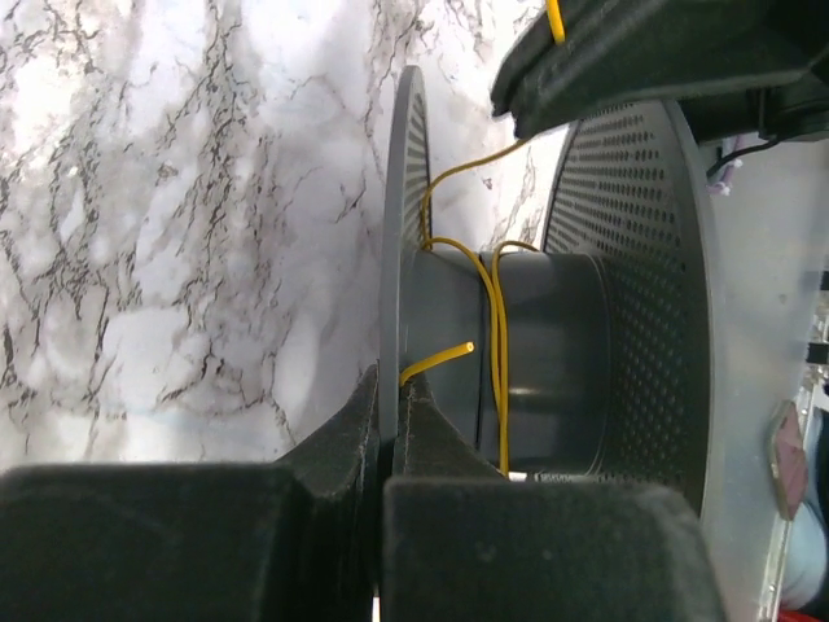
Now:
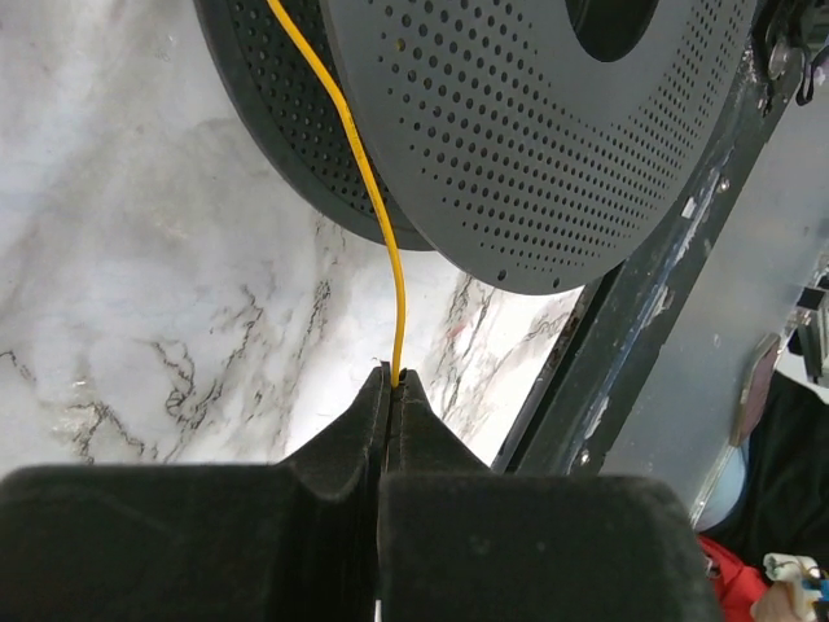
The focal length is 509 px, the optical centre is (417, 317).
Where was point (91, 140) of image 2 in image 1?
hidden
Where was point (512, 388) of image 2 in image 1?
hidden
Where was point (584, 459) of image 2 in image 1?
hidden
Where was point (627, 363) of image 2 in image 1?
hidden
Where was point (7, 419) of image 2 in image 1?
out of view
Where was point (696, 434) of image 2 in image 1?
[730, 525]
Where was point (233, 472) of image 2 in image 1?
on the gripper
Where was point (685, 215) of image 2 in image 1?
hidden
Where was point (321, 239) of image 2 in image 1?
hidden
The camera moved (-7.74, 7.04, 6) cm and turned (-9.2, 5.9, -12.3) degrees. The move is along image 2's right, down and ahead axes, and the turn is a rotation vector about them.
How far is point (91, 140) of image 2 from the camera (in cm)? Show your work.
Match in image 1: hidden, so can't triangulate
Depth ≈ 12.9 cm
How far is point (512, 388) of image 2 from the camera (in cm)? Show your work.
Match in image 1: hidden, so can't triangulate
Depth ≈ 29.9 cm
